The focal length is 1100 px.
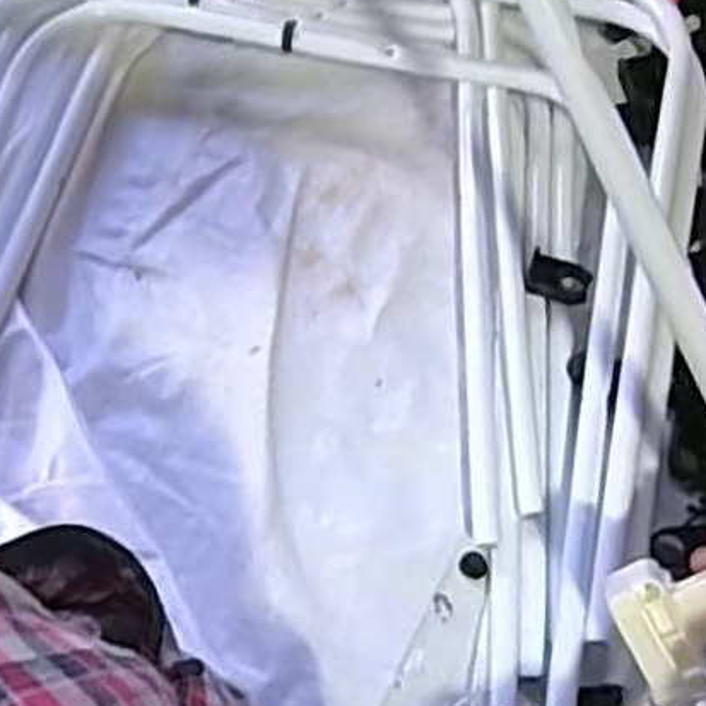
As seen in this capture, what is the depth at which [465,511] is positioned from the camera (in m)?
0.661

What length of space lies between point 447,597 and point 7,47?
1.551 ft

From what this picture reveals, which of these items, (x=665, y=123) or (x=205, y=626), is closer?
(x=205, y=626)

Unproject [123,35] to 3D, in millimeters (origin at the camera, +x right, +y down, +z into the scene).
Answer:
(-161, -224, 785)

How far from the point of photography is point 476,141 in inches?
29.96

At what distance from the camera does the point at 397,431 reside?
68.6cm

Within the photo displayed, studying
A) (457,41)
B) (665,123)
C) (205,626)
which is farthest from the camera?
(457,41)

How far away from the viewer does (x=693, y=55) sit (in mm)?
759

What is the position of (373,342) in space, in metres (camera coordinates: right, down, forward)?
(0.013, -0.006, 0.710)

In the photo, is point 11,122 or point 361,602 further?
point 11,122

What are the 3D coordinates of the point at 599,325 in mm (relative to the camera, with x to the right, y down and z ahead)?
(148, -16, 659)

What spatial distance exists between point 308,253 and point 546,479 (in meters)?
0.219

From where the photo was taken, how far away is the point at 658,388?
64.8 centimetres

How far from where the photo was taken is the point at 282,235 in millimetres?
740

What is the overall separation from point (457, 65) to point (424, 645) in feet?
1.257

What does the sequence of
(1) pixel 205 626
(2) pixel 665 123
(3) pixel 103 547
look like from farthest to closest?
(2) pixel 665 123, (1) pixel 205 626, (3) pixel 103 547

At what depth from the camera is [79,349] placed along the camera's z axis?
69.9 cm

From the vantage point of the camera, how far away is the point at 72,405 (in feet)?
2.219

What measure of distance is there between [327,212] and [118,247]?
0.140m

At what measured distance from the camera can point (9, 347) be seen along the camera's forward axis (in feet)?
2.259

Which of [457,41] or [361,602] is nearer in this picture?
[361,602]

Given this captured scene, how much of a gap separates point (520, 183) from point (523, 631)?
303mm

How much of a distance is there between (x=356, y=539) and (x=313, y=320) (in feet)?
0.488
